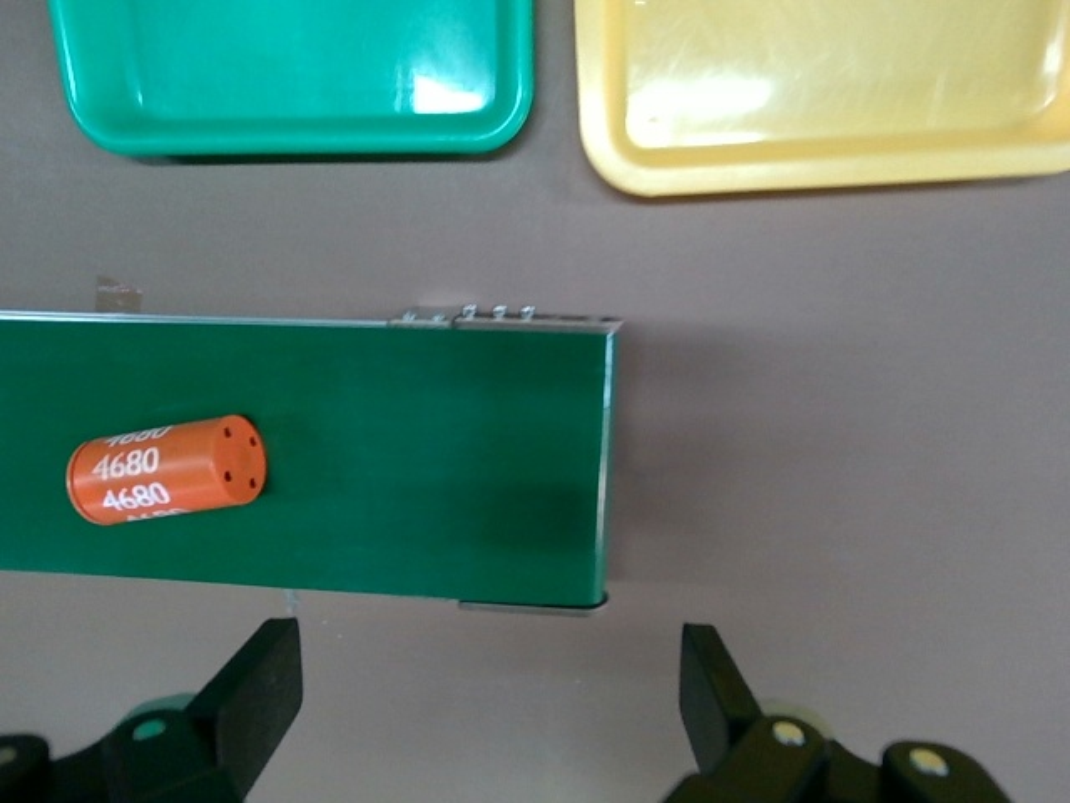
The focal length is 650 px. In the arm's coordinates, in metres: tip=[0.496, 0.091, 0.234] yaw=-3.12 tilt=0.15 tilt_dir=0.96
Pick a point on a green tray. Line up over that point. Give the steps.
Green tray: pixel (440, 447)
Going straight down, the gripper lands at: (544, 442)
Offset right in the picture ~ -0.053 m
Offset up in the picture ~ -0.004 m
Picture right, in the arm's axes = (cos(yaw), sin(yaw)) = (cos(-3.12), sin(-3.12)) = (-1.000, -0.022)
Picture up, in the arm's axes = (-sin(yaw), cos(yaw)) = (0.022, -1.000)
Move = offset right * picture right + offset up * picture up = -0.053 * (-1.000, -0.022) + (-0.004) * (0.022, -1.000) = (0.053, 0.005) m
New position = tip + move = (0.496, 0.091) + (0.053, 0.005) = (0.549, 0.096) m
Distance to move = sqrt(0.053**2 + 0.005**2) = 0.053 m
Lined up already (within 0.02 m)? 0.053 >= 0.02, so no
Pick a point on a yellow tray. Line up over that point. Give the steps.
Yellow tray: pixel (726, 96)
Going straight down, the gripper lands at: (544, 442)
Offset right in the picture ~ 0.093 m
Offset up in the picture ~ 0.173 m
Picture right, in the arm's axes = (cos(yaw), sin(yaw)) = (cos(-3.12), sin(-3.12)) = (-1.000, -0.022)
Picture up, in the arm's axes = (-sin(yaw), cos(yaw)) = (0.022, -1.000)
Move = offset right * picture right + offset up * picture up = 0.093 * (-1.000, -0.022) + 0.173 * (0.022, -1.000) = (-0.089, -0.175) m
New position = tip + move = (0.496, 0.091) + (-0.089, -0.175) = (0.407, -0.084) m
Distance to move = sqrt((-0.089)**2 + (-0.175)**2) = 0.196 m
Lined up already (within 0.02 m)? 0.196 >= 0.02, so no
